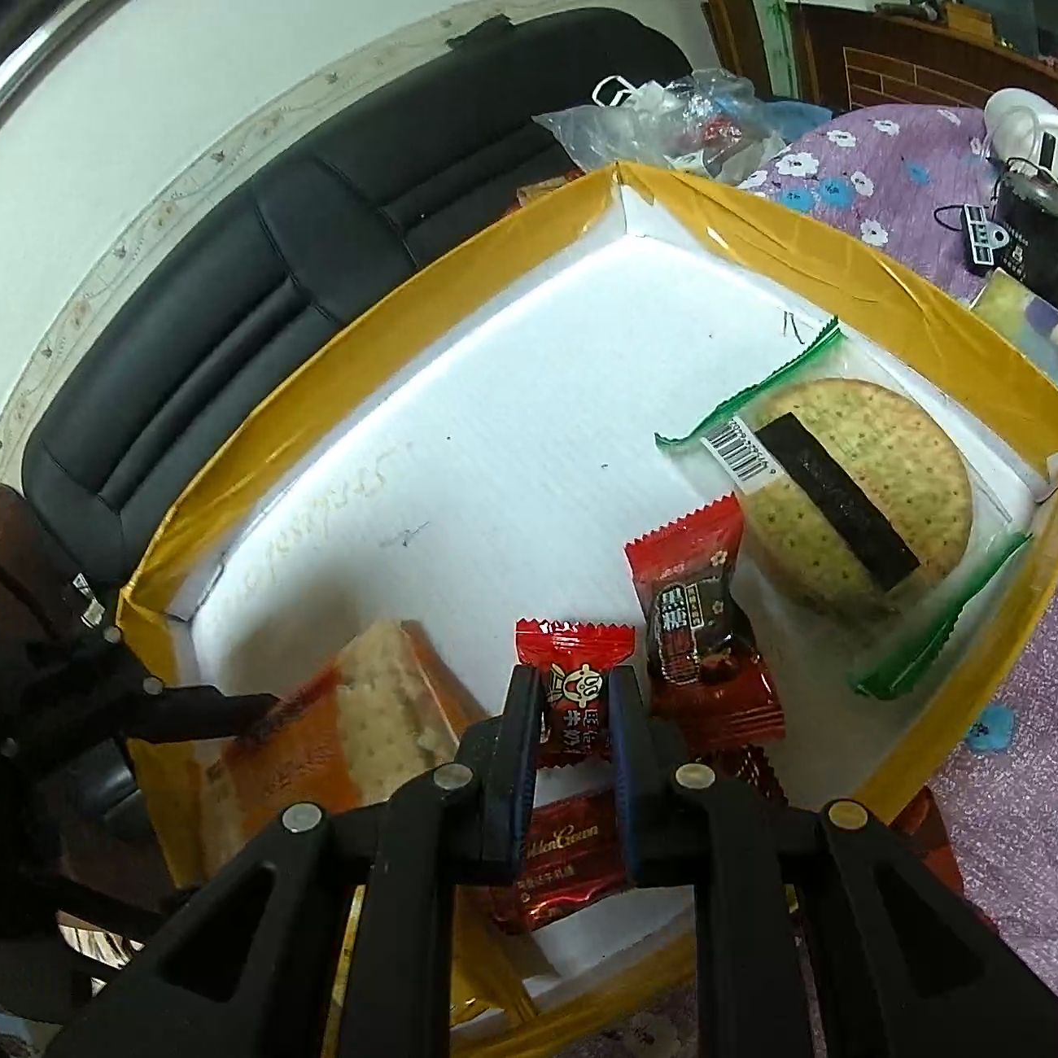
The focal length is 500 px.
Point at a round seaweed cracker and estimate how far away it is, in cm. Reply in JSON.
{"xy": [906, 465], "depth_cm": 12.0}
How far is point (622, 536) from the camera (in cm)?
15.2
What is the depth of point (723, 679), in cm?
11.2
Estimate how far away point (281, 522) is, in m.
0.197
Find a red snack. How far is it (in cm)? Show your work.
Location: (576, 655)
Edge pixels: (575, 622), (575, 762)
Size in pixels = 762 − 622 = 140 px
Real size ≈ 3.6 cm
Distance from the camera = focal length × real size ÷ size in pixels = 500 × 3.6 ÷ 140 = 12.9 cm
